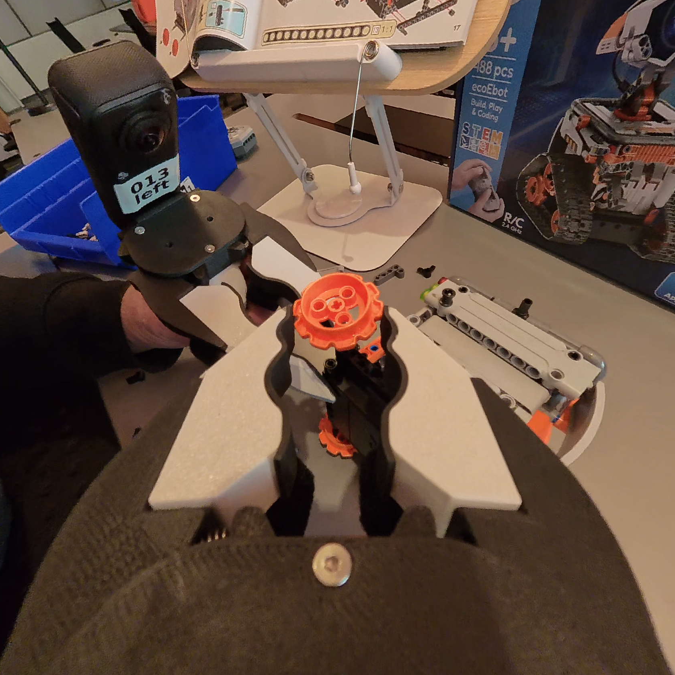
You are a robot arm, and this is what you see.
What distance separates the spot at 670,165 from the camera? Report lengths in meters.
0.215
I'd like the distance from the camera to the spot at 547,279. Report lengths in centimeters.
30.5
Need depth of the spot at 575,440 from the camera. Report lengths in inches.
5.9
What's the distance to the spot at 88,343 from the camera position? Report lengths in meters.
0.255
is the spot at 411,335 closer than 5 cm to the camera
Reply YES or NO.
NO.
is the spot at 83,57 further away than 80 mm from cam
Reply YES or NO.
YES.
